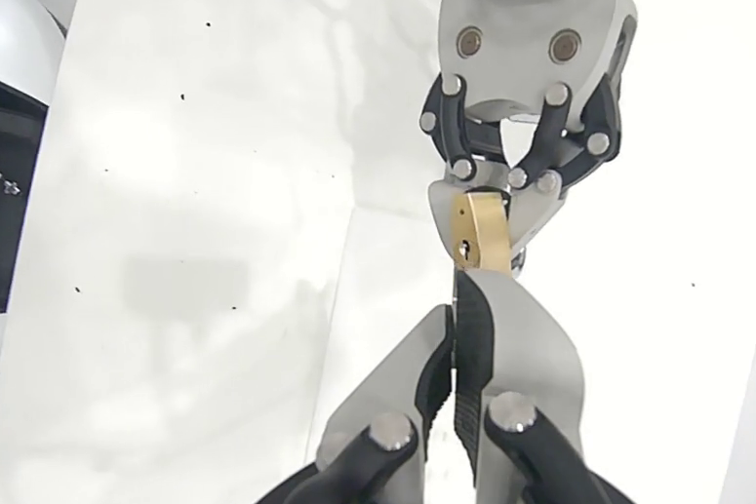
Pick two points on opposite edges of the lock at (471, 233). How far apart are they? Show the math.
Physical size ≈ 2.3 cm
Endpoints: (451, 233), (509, 233)
Apparent size = 509 - 451 = 58 px
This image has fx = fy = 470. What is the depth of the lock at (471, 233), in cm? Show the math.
Distance = focal length · physical size / apparent size = 470 · 2.3 / 58 = 18.6 cm
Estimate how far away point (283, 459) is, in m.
0.317
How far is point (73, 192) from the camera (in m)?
0.271
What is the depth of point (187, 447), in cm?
29.9
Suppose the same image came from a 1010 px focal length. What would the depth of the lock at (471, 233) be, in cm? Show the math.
Distance = focal length · physical size / apparent size = 1010 · 2.3 / 58 = 40.1 cm
